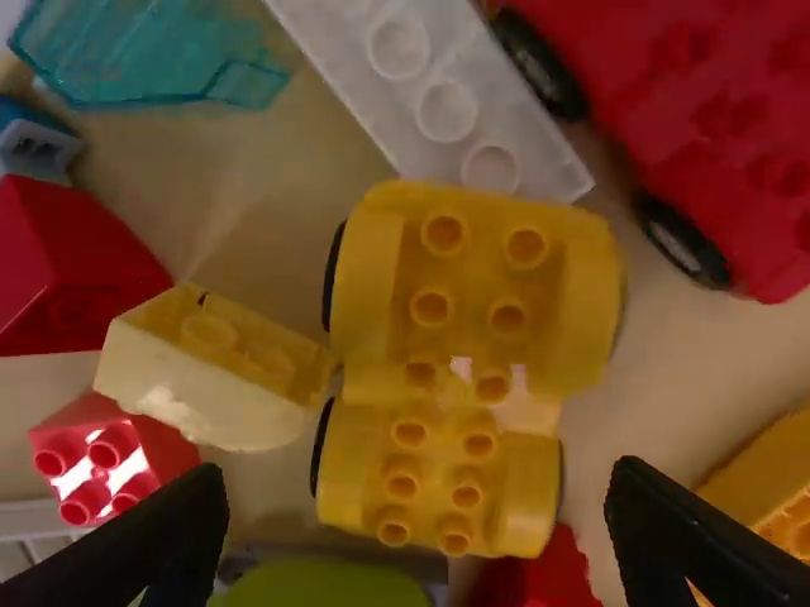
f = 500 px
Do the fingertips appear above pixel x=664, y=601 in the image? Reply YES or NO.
YES

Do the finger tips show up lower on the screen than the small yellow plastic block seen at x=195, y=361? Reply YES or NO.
YES

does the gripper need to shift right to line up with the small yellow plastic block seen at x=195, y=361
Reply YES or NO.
NO

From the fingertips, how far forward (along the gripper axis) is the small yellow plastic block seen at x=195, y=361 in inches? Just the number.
0.8

